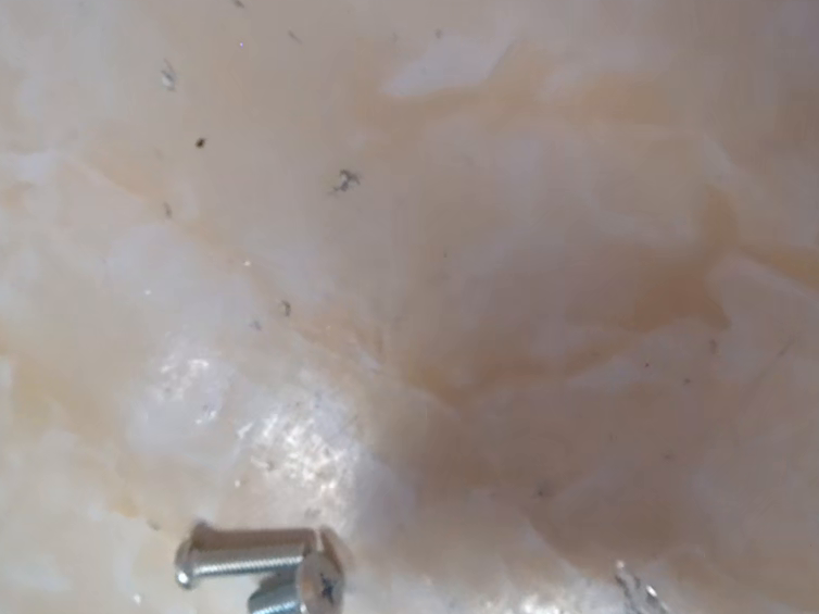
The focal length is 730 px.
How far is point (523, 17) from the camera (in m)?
0.11
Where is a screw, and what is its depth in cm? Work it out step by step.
Position in the image: (219, 553)
Endpoints: (176, 557), (318, 534)
Size in the image = √((318 − 176)² + (557 − 534)²) = 144 px
Physical size ≈ 2.6 cm
Depth = focal length × physical size / size in the image = 730 × 2.6 / 144 = 13.2 cm
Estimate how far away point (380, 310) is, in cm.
11.8
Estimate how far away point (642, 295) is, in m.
0.11
